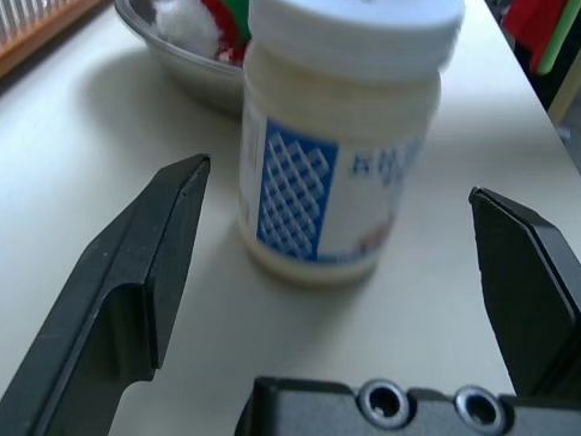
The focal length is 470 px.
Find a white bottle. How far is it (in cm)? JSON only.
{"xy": [355, 29], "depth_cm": 12.0}
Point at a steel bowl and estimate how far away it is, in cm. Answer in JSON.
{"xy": [211, 82], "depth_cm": 23.7}
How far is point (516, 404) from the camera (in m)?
0.061
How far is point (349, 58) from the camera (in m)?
0.124
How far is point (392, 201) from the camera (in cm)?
16.3
